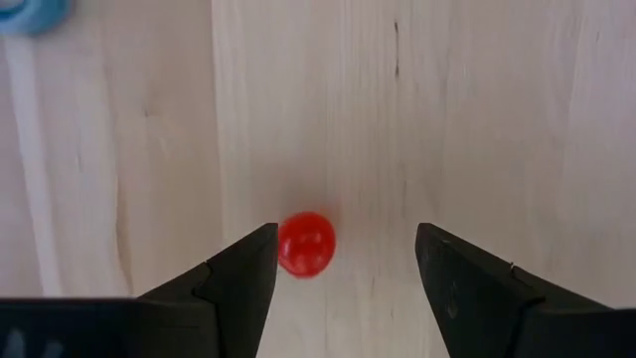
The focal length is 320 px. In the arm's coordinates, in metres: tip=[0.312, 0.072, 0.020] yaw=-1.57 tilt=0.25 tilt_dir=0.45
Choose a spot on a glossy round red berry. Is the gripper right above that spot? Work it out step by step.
Glossy round red berry: pixel (305, 244)
Going straight down, the gripper lands at: (352, 222)
Offset right in the picture ~ -0.017 m
Offset up in the picture ~ -0.004 m
Picture right, in the arm's axes = (cos(yaw), sin(yaw)) = (cos(-1.57), sin(-1.57)) = (0.001, -1.000)
Picture up, in the arm's axes = (-sin(yaw), cos(yaw)) = (1.000, 0.001)
Move = offset right * picture right + offset up * picture up = -0.017 * (0.001, -1.000) + (-0.004) * (1.000, 0.001) = (-0.004, 0.017) m
New position = tip + move = (0.312, 0.072) + (-0.004, 0.017) = (0.308, 0.089) m
Distance to move = sqrt((-0.004)**2 + 0.017**2) = 0.017 m
Lined up (within 0.02 m)? 0.017 < 0.02, so yes
